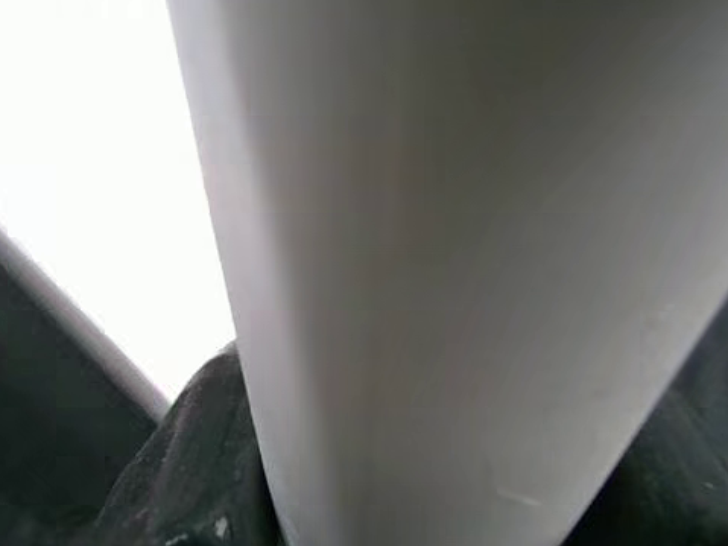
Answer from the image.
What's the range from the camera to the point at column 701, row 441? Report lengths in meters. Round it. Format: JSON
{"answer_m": 0.06}

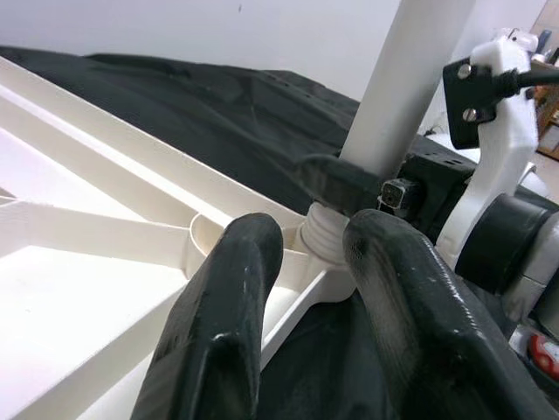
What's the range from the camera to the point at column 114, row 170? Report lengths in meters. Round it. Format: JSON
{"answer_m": 0.25}

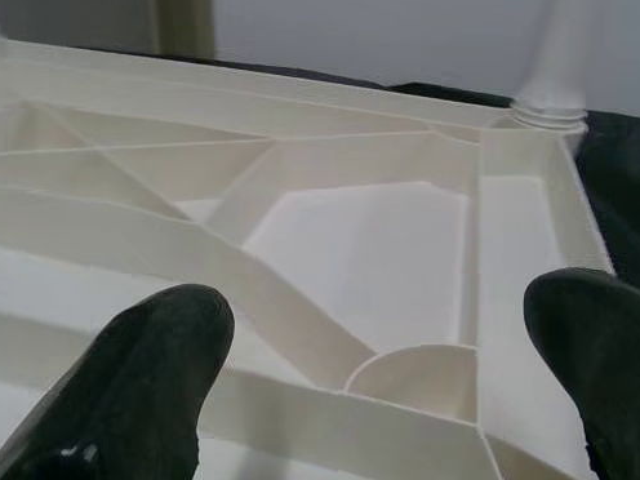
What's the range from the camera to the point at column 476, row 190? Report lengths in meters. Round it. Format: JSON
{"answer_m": 0.26}

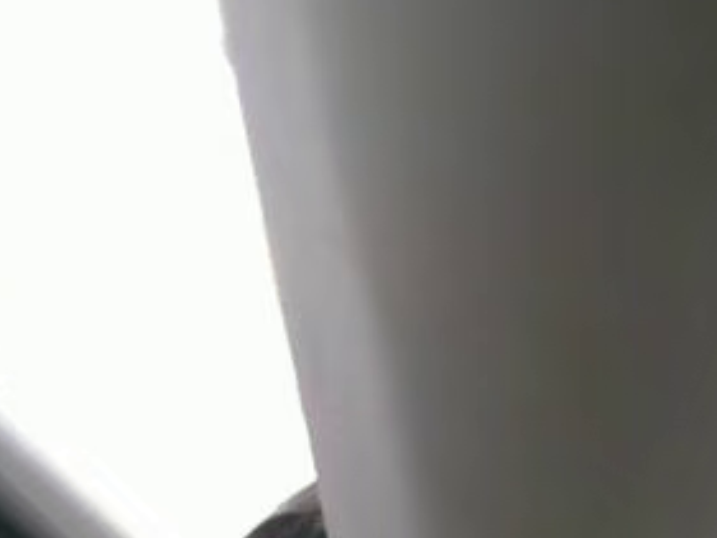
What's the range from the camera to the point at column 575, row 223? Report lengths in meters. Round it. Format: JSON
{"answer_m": 0.05}

